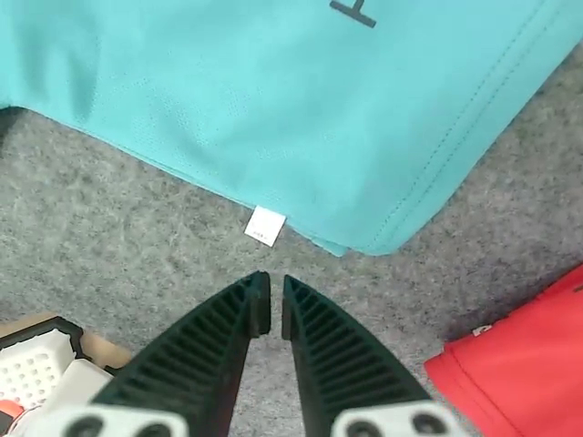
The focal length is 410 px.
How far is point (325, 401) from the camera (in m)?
0.08
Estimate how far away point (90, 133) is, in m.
0.19
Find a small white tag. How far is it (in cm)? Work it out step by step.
Location: (265, 226)
Endpoints: (250, 218), (279, 232)
Apparent size = sqrt((279 - 250)^2 + (232 - 218)^2) = 32 px
Actual size ≈ 1.6 cm
Distance = focal length * actual size / apparent size = 410 * 1.6 / 32 = 20.5 cm
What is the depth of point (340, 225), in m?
0.20
